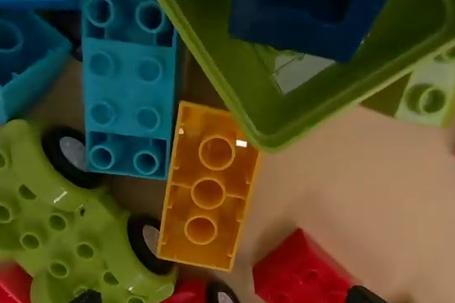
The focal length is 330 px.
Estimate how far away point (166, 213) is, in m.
0.132
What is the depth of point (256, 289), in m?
0.157
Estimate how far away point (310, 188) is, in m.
0.152
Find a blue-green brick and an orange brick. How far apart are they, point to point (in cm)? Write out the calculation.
Blue-green brick: at (129, 83), depth ≈ 11.5 cm
Orange brick: at (208, 187), depth ≈ 13.3 cm
Gap in the image plane ≈ 4.5 cm
Depth gap = 13.3 - 11.5 = 1.8 cm
Total distance = sqrt(gap in the image plane^2 + depth gap^2) = sqrt(4.5^2 + 1.8^2) = 4.8 cm
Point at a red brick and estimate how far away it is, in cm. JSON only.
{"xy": [304, 292], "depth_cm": 15.0}
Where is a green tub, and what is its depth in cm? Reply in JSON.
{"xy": [274, 125], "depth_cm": 10.0}
